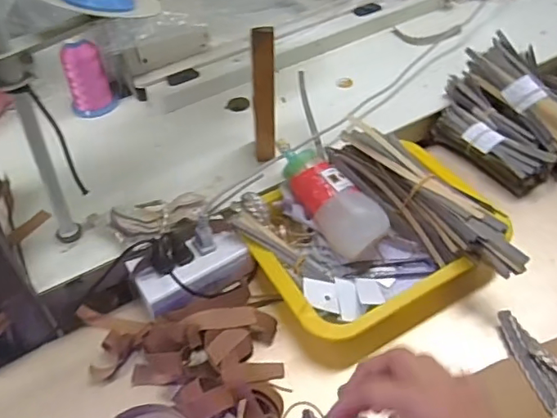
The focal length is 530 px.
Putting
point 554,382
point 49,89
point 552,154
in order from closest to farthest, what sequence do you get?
point 554,382 → point 552,154 → point 49,89

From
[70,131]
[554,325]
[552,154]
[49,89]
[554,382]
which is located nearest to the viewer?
[554,382]

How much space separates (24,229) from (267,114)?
0.310 metres

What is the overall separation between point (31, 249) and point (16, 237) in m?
0.022

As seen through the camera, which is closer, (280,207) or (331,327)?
(331,327)

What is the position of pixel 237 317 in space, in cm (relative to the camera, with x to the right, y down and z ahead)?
(-4.3, 10.8, 54.3)

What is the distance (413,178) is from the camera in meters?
0.585

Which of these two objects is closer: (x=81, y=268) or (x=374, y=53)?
(x=81, y=268)

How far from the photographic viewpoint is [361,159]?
60.4 cm

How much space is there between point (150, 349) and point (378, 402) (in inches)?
10.62

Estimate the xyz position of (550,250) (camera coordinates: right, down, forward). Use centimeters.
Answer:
(30.0, 4.4, 61.1)

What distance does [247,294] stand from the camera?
55.7cm

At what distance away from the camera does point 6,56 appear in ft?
1.450

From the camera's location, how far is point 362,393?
32.4 cm

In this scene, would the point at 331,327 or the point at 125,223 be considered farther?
the point at 125,223

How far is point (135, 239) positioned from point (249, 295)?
143 mm

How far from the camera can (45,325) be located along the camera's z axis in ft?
1.765

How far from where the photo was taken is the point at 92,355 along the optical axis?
52.7cm

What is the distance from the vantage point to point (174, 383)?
0.506m

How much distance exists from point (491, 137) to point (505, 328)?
0.259m

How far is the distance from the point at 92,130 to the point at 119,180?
11.4cm

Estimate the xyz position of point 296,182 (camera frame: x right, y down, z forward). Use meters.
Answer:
(0.019, -0.031, 0.601)

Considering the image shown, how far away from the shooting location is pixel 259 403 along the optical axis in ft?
1.608
